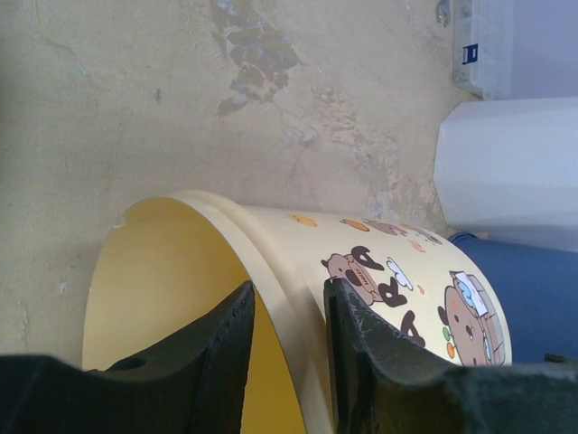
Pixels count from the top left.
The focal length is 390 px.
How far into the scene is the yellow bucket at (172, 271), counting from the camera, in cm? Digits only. 25.4
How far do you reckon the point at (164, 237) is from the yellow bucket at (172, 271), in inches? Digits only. 1.0
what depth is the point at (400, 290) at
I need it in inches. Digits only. 7.8
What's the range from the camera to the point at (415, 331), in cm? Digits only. 18.6
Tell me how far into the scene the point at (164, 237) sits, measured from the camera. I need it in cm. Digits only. 24.2
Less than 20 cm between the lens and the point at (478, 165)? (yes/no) No.
